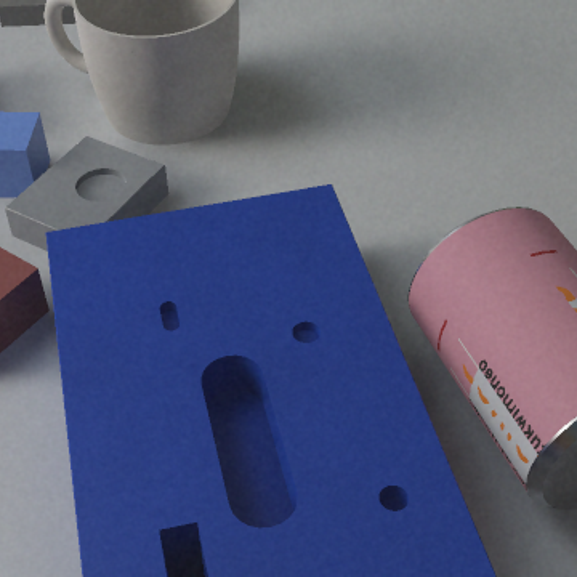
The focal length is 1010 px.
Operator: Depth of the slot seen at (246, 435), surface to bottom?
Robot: approx. 23 mm
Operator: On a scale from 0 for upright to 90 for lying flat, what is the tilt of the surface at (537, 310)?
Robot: approx. 72°
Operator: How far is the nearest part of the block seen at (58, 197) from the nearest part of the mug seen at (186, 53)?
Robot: approx. 24 mm
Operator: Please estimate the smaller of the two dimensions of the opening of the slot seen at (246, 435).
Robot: approx. 25 mm
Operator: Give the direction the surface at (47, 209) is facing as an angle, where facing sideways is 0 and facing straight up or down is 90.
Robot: approx. 90°
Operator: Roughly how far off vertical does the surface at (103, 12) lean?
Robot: approx. 3°
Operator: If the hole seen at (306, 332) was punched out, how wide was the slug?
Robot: approx. 12 mm
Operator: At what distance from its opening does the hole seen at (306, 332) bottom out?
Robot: approx. 5 mm
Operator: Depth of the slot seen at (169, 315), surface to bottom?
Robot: approx. 6 mm
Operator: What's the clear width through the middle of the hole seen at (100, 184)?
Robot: approx. 27 mm
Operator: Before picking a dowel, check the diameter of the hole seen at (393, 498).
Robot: approx. 11 mm
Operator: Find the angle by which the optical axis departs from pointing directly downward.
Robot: approx. 44°
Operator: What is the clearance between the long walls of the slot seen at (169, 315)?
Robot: approx. 7 mm
